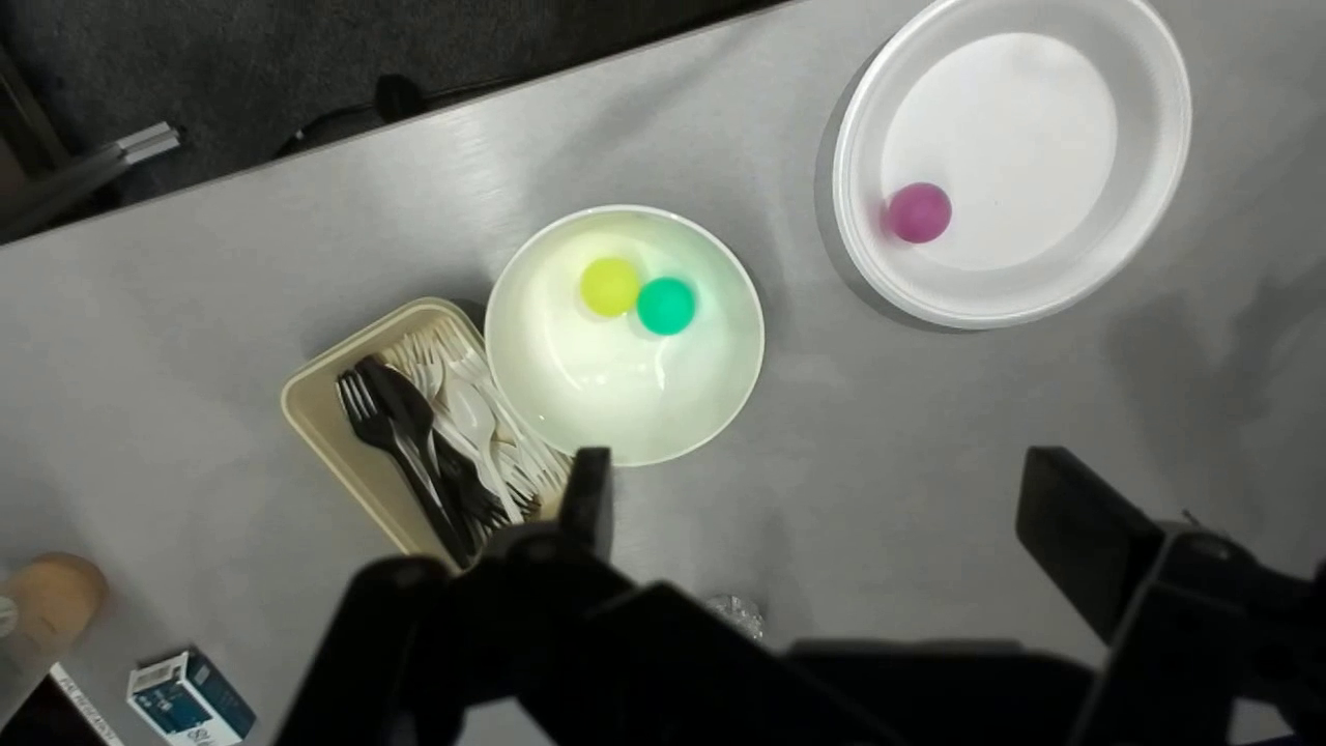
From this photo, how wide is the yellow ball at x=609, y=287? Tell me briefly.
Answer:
The width of the yellow ball at x=609, y=287 is 0.041 meters.
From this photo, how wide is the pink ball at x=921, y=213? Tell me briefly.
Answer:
The width of the pink ball at x=921, y=213 is 0.042 meters.
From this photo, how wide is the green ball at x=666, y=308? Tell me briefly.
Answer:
The width of the green ball at x=666, y=308 is 0.040 meters.
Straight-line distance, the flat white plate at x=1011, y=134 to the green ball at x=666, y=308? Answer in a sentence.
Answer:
distance from the flat white plate at x=1011, y=134 to the green ball at x=666, y=308 is roughly 0.255 meters
